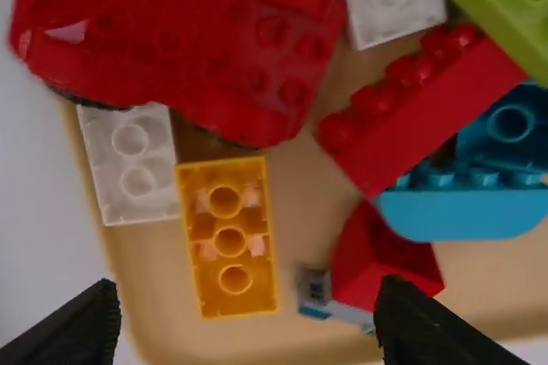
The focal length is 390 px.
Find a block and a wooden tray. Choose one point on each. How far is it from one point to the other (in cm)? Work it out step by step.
Block: pixel (434, 91), depth ~ 12.3 cm
Wooden tray: pixel (500, 288), depth ~ 18.0 cm
Gap in the image plane ~ 10.3 cm
Depth gap = 18.0 - 12.3 = 5.7 cm
Straight-line distance = sqrt(gap in the image plane**2 + depth gap**2) = sqrt(10.3**2 + 5.7**2) = 11.8 cm
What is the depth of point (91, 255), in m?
0.170
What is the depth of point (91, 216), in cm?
15.0
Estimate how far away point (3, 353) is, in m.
0.060
